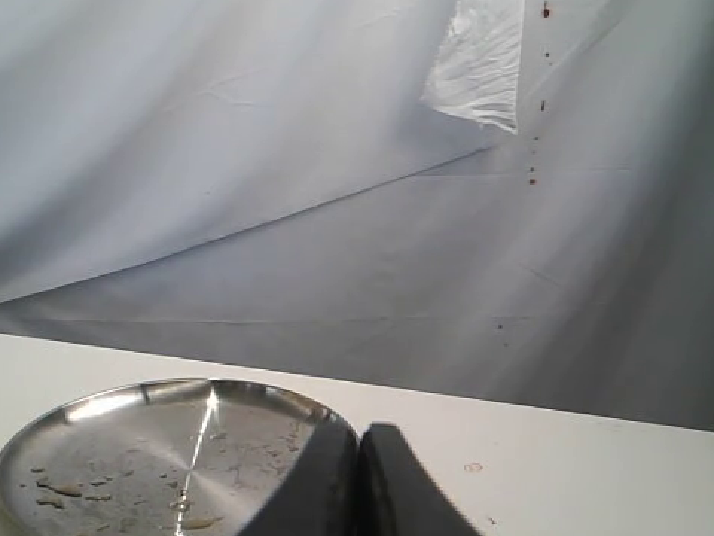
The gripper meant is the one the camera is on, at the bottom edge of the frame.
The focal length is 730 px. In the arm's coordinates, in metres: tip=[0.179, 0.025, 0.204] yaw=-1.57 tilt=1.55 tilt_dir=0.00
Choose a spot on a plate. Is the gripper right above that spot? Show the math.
Plate: at (140, 457)
Spot straight below the gripper: below the image
Offset right in the image ≈ -0.125 m
Offset up in the image ≈ 0.340 m
Image right, in the arm's axes = (cos(yaw), sin(yaw)) = (cos(-1.57), sin(-1.57)) = (0.001, -1.000)
Image up, in the arm's axes = (-sin(yaw), cos(yaw)) = (1.000, 0.001)
Move = offset right × image right + offset up × image up = -0.125 × (0.001, -1.000) + 0.340 × (1.000, 0.001) = (0.340, 0.125) m
New position = tip + move = (0.179, 0.025) + (0.340, 0.125) = (0.519, 0.150) m
Distance to move = √(0.340² + 0.125²) = 0.362 m
Lined up (within 0.02 m)? 0.362 ≥ 0.02, so no
